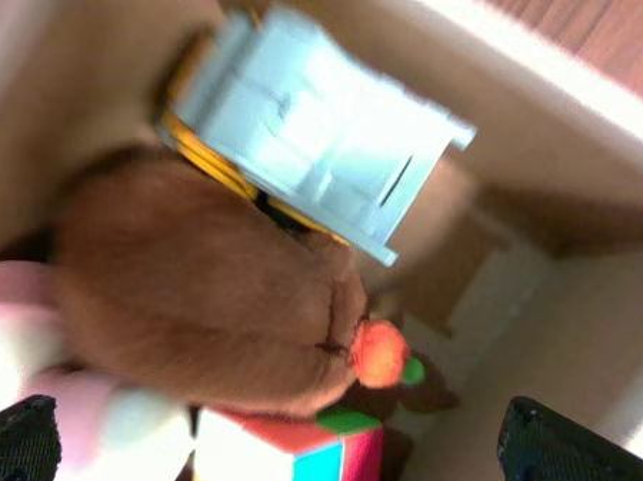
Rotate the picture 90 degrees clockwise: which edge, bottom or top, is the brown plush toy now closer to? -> top
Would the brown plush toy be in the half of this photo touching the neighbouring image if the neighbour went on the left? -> yes
